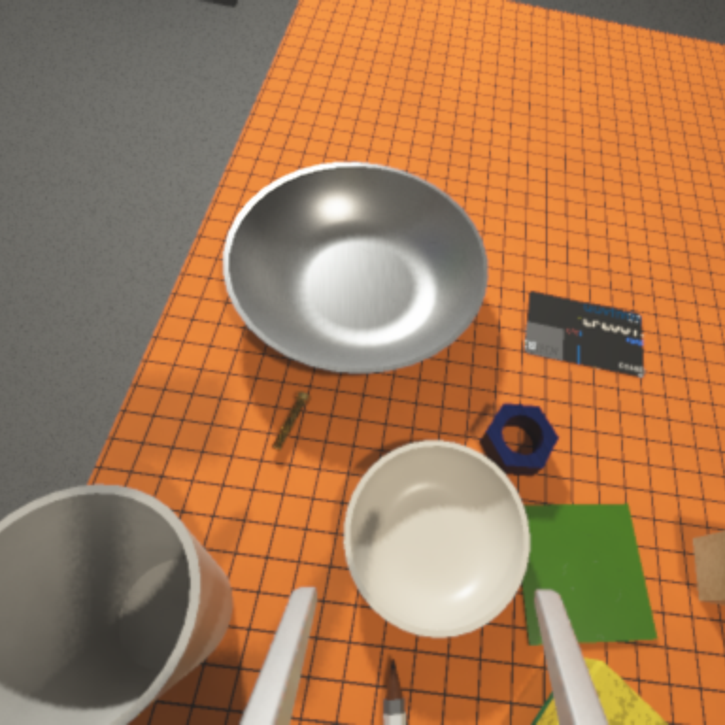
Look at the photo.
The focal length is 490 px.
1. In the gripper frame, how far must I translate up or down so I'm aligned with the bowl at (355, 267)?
Offset is 3.6 centimeters up.
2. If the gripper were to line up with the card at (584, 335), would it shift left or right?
The card at (584, 335)? right.
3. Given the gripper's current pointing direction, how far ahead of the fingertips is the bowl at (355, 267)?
24.9 centimeters.
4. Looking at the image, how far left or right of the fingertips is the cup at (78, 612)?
14.9 centimeters to the left, roughly.
